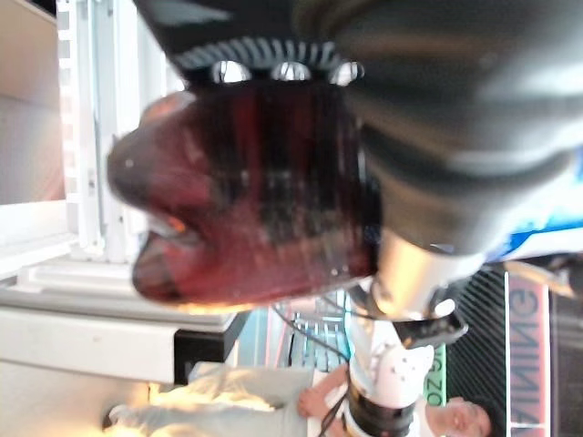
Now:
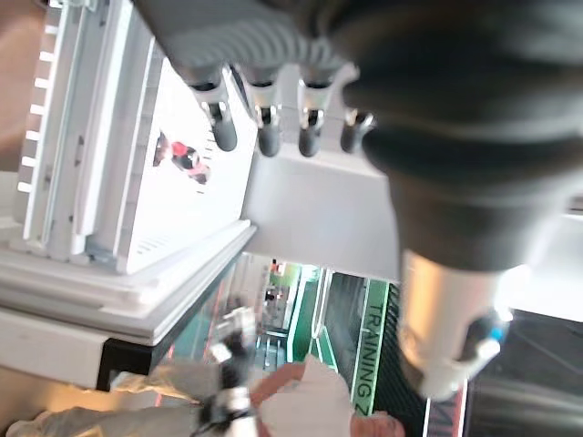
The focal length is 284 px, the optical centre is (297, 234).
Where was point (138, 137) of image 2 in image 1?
hidden
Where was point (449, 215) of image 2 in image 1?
on the gripper
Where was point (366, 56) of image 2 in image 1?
on the gripper
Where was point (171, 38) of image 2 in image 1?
on the gripper
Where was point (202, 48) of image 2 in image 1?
on the gripper
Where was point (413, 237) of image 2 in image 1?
on the gripper
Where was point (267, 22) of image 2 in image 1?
moved
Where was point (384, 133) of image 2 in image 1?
on the gripper
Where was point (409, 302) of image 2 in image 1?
on the gripper
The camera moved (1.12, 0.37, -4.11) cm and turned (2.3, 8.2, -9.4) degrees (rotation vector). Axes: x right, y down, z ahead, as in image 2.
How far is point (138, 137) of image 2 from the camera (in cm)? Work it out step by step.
In image 1: hidden, so can't triangulate
Estimated depth ≈ 30.1 cm
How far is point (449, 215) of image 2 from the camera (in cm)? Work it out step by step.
In image 1: it moves with the camera, so can't triangulate
Estimated depth ≈ 6.1 cm
